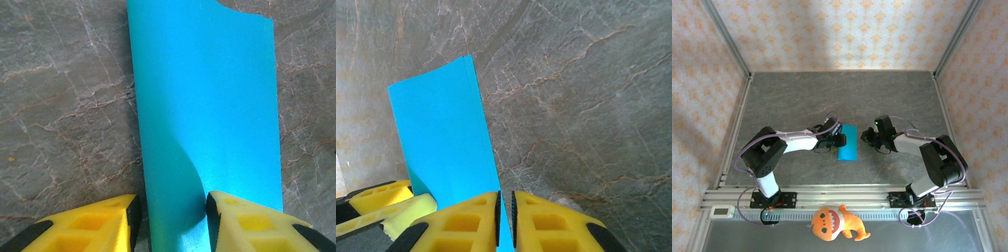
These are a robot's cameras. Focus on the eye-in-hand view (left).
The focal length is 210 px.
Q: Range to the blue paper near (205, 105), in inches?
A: The blue paper near (205, 105) lies at roughly 4.0 inches from the camera.
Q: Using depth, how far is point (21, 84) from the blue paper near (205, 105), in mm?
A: A string stretched from point (21, 84) to the blue paper near (205, 105) would measure 78 millimetres.
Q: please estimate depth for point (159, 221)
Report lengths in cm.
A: Point (159, 221) sits 9.2 centimetres from the camera.
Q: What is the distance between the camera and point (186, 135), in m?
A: Point (186, 135) sits 0.096 metres from the camera.
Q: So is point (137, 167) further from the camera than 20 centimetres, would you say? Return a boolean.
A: False
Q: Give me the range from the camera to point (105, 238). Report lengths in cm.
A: Seen from the camera, point (105, 238) lies at a depth of 6.3 centimetres.
